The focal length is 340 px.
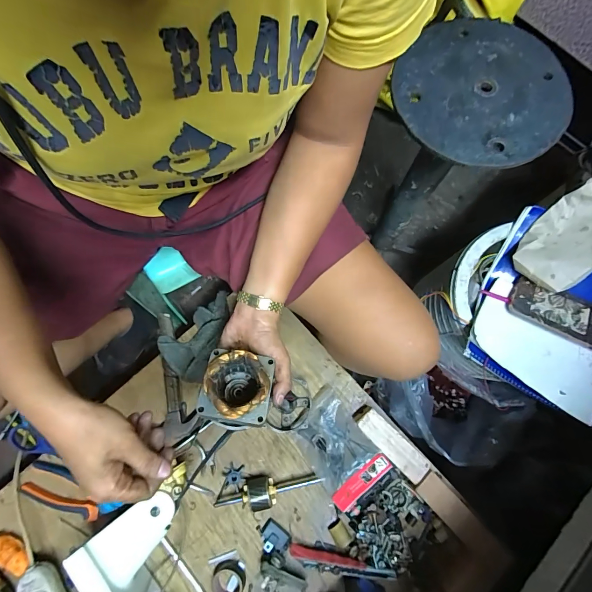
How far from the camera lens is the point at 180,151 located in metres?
0.256

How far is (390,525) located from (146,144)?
56.2 centimetres

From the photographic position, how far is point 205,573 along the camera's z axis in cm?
50.7

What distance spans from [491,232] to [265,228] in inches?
16.77

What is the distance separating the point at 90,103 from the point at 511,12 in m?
0.864

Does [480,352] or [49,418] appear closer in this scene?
[49,418]

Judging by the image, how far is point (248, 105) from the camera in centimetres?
24.5

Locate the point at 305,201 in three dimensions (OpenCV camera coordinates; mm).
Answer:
(10, -105, 375)

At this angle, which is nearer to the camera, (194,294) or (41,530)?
(41,530)

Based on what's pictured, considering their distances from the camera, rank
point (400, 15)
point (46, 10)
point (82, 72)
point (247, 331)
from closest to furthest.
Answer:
point (46, 10)
point (82, 72)
point (400, 15)
point (247, 331)

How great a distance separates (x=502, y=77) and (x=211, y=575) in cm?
78.9

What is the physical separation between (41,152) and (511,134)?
18.35 inches

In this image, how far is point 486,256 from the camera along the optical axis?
607 mm

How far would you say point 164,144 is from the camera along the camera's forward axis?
0.810ft

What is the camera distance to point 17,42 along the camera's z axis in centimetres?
16.7

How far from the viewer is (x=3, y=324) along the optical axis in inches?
11.08

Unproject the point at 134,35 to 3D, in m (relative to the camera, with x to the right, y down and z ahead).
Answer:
(-0.088, -0.142, 0.184)

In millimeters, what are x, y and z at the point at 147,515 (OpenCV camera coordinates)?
(-205, 303, 466)

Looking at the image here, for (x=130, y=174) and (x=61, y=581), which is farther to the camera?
(x=61, y=581)

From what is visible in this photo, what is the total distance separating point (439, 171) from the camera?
1.789 feet

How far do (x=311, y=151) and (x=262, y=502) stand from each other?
0.483 meters

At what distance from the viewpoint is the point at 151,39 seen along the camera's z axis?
0.621 feet

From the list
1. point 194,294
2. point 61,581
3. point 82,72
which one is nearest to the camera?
point 82,72
